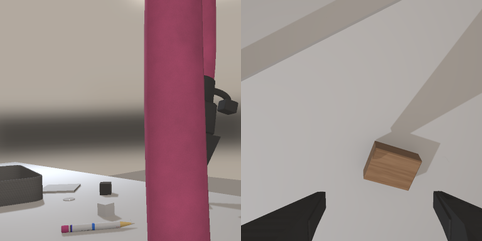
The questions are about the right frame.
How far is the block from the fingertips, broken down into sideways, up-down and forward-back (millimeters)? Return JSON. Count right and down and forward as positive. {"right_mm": 10, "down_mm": -14, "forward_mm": 31}
